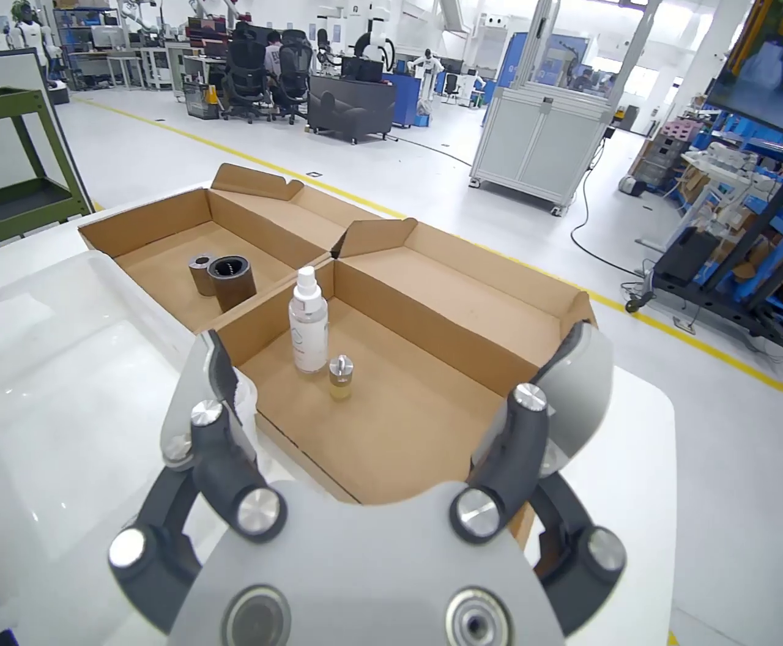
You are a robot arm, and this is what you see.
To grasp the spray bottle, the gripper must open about 4 centimetres.
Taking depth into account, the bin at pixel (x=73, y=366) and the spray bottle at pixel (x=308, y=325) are 29 centimetres apart.
